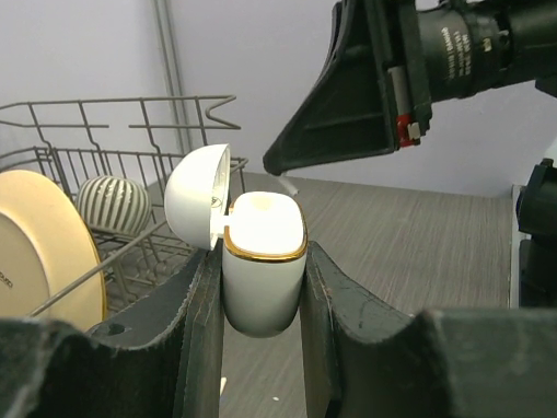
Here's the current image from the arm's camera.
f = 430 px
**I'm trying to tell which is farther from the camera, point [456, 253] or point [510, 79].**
point [456, 253]

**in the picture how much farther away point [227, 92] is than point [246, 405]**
54.1 cm

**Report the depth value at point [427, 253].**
60.5 cm

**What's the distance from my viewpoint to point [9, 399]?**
3.0 cm

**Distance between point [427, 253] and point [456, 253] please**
4.0 cm

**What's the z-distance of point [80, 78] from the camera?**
78.6 cm

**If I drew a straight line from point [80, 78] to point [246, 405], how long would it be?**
66.9 cm

